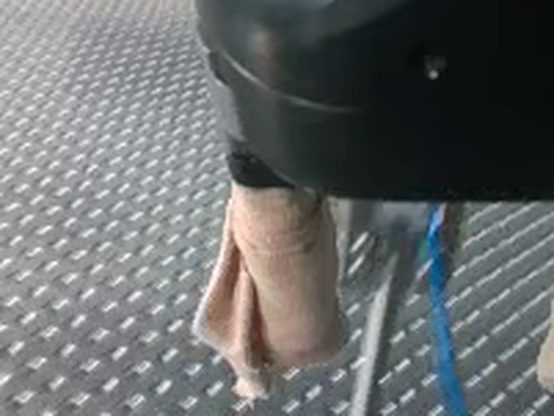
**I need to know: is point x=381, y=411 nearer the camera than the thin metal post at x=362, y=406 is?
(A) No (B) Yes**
(A) No

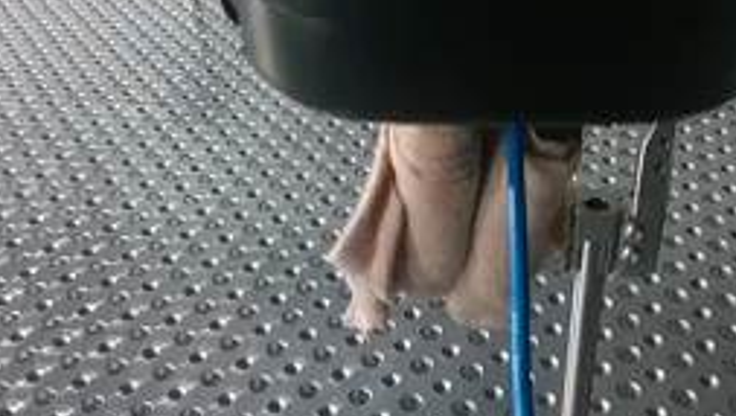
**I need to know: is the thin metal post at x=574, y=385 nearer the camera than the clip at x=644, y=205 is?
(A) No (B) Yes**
(A) No

